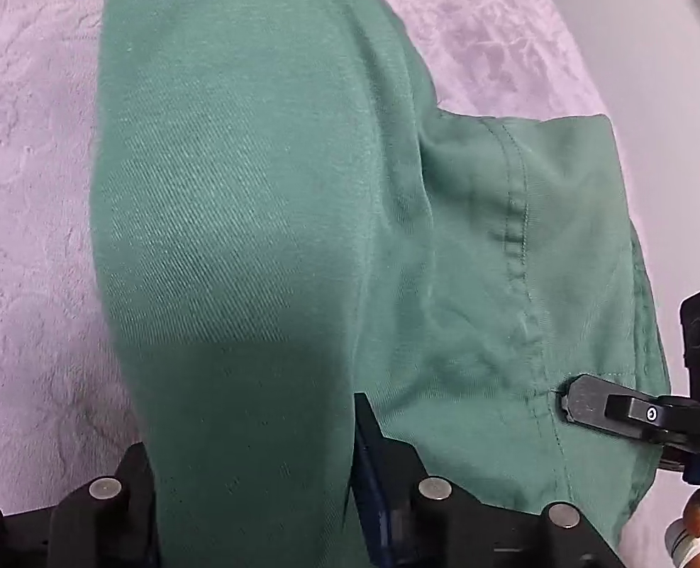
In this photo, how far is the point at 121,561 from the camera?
5.9cm

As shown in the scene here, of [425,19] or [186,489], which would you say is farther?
[425,19]

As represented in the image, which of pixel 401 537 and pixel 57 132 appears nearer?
pixel 401 537

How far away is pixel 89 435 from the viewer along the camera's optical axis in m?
0.120

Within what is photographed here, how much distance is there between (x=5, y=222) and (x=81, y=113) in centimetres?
5.2

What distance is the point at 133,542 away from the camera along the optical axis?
63mm

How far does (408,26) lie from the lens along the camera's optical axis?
246 millimetres

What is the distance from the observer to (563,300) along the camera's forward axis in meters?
0.208

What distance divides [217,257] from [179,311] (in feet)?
0.038

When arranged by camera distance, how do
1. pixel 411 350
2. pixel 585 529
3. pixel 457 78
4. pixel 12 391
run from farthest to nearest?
pixel 457 78, pixel 411 350, pixel 12 391, pixel 585 529

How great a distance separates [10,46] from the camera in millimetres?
108

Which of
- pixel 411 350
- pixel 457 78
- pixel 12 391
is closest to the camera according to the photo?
pixel 12 391

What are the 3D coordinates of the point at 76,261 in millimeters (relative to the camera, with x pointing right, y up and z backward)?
(-93, 8, -128)

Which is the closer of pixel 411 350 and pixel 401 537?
pixel 401 537

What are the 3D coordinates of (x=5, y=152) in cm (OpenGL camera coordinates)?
(-11.9, 4.8, -11.2)

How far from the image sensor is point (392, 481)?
86 millimetres

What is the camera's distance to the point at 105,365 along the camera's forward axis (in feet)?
0.422

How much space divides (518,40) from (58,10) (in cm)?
33.4

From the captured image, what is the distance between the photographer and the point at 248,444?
0.258 ft

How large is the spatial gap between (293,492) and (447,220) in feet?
0.471

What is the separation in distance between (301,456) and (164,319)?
0.128 feet

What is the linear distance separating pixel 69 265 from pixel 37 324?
0.023 metres

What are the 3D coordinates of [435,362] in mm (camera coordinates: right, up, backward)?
(36, -32, -178)
